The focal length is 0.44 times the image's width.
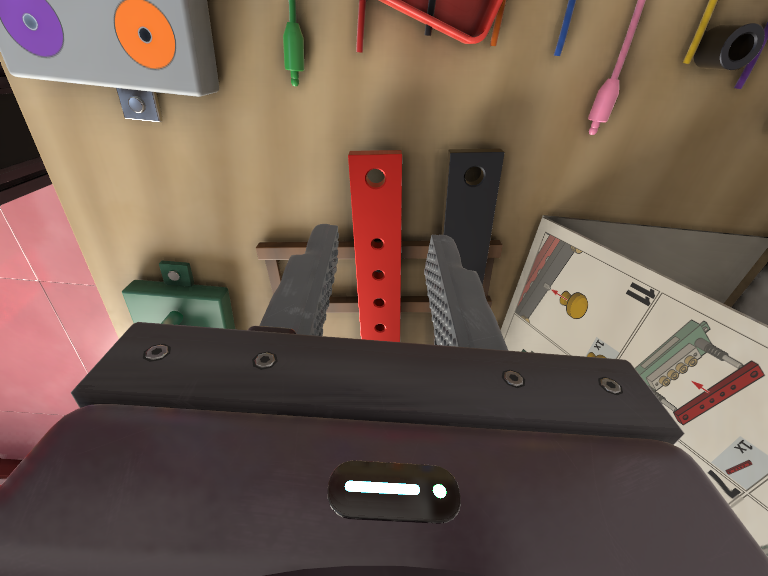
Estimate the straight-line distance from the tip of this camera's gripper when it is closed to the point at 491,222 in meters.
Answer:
0.132

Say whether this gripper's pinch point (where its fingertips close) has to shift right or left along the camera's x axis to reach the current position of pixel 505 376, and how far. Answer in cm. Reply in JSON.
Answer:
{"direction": "right", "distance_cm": 2.5}

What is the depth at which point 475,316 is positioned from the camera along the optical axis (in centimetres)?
11.0

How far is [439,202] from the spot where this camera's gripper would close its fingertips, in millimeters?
131

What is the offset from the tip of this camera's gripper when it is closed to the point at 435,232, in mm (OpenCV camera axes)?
(42, -28, 128)

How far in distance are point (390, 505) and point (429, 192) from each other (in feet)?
0.812

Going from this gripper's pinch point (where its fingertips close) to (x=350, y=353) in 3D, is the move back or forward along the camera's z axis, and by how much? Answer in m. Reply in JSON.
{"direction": "back", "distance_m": 0.088}

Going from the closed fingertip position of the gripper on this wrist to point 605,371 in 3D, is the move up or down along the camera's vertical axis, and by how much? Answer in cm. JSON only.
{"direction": "down", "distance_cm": 3.6}

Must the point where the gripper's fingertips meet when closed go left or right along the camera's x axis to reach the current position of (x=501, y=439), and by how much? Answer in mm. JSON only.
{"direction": "right", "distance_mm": 20}

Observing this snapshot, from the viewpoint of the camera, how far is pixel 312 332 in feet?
0.337

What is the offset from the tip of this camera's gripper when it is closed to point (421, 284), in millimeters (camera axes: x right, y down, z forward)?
(34, 15, 156)

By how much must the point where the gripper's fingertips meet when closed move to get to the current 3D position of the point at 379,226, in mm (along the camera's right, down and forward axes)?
(-3, -28, 101)

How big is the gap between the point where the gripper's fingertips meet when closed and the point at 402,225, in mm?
130

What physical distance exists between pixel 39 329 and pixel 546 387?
1.950m

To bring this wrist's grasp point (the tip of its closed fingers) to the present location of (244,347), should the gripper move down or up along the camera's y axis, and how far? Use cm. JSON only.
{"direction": "down", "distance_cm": 3.0}

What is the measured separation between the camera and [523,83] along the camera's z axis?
0.231 metres

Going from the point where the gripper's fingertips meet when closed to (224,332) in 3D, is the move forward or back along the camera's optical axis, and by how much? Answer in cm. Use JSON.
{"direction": "back", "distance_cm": 8.7}

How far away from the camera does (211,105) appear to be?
0.240 m

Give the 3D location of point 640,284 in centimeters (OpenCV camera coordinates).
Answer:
(16.2, -0.2, 22.5)

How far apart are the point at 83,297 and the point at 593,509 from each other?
5.637ft
